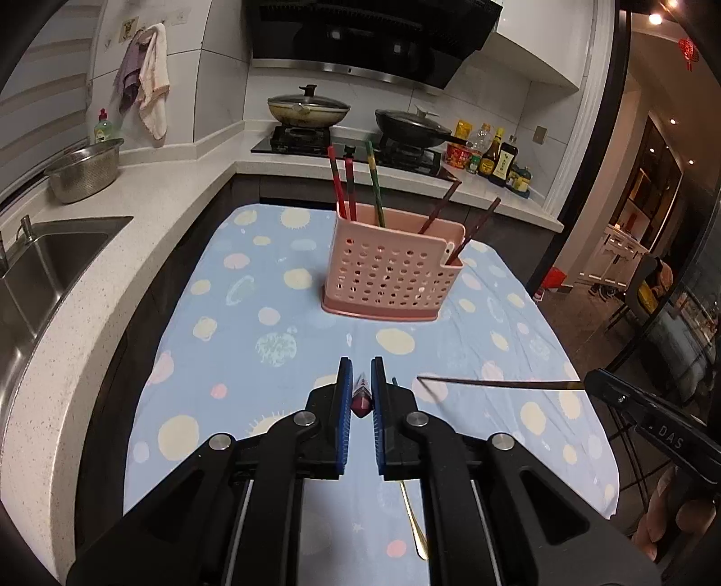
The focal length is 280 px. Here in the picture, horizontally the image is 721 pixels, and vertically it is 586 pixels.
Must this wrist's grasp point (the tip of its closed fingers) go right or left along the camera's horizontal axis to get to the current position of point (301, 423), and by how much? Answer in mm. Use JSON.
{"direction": "left", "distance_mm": 17}

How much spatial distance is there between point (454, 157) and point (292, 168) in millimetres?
822

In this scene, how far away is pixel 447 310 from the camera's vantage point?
450mm

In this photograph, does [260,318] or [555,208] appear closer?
[260,318]

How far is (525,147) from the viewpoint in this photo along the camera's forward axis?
1.158 meters

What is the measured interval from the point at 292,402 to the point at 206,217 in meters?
0.476

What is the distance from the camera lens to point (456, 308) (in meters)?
0.459

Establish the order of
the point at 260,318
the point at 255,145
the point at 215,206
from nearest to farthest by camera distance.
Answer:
the point at 260,318 → the point at 215,206 → the point at 255,145

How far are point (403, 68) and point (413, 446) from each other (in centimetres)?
134.2

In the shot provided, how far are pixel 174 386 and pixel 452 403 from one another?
1.092 feet

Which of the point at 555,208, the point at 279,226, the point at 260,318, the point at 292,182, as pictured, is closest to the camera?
the point at 260,318

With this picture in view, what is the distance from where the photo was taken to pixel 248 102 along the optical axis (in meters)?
1.003

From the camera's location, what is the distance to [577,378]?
1.284ft

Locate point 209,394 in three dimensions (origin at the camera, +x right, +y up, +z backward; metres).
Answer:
(-0.164, -0.110, -0.254)

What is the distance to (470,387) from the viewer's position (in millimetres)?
339

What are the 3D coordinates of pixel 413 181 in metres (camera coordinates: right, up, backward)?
(0.162, 0.346, -0.808)

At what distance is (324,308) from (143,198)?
1.561 feet

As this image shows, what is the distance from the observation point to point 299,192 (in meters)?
0.795

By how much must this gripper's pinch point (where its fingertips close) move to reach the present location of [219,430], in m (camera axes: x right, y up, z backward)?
(-0.143, -0.104, -0.099)

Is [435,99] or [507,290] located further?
[435,99]

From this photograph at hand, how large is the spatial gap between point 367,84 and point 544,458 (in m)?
1.434

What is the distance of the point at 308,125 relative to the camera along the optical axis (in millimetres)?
854

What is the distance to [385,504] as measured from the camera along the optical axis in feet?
0.692

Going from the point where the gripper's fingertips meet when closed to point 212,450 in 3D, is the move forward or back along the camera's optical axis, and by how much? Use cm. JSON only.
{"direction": "back", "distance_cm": 7.3}

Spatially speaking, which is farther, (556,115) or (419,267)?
(556,115)

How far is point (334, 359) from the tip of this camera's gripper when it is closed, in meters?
0.210

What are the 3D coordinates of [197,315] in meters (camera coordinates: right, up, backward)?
(-0.221, -0.030, -0.327)
